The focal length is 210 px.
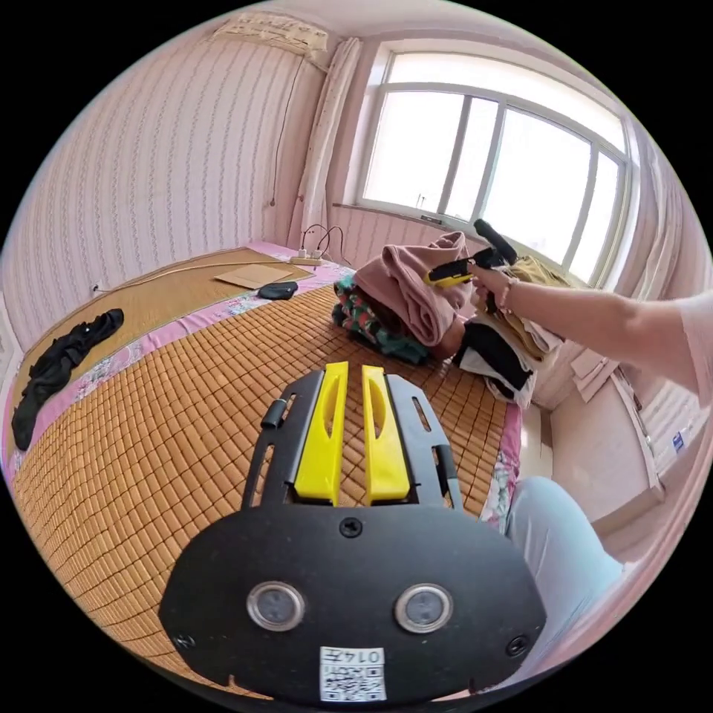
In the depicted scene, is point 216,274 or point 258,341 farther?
point 216,274

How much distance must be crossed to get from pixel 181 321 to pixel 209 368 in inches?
12.19

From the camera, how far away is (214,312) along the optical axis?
620mm

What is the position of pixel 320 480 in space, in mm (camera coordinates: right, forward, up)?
(-13, 63, -39)

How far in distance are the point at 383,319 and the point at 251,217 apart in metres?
1.599

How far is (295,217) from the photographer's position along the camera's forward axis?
59.97 inches

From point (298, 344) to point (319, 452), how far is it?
51.4cm

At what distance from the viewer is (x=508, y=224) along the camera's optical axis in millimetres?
1067

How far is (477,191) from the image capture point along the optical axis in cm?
104.8

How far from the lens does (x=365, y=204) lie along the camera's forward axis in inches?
59.30

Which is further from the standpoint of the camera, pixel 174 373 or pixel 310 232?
pixel 310 232

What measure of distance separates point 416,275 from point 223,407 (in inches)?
19.66

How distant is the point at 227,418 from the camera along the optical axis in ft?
1.151

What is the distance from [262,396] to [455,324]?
50.6 cm

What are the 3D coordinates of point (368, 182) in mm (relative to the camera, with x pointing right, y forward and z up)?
(82, 1412, 1574)

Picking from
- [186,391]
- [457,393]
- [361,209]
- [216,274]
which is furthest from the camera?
[361,209]

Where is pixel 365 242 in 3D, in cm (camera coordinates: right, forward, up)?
(4.7, 153.9, 98.4)

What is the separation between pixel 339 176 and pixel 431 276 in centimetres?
165.9

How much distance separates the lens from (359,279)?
47.7cm

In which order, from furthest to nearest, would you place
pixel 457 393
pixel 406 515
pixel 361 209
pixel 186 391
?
pixel 361 209 → pixel 457 393 → pixel 186 391 → pixel 406 515

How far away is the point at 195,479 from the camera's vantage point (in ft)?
0.814

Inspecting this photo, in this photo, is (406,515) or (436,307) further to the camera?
(436,307)

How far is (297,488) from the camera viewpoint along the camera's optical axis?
0.199ft
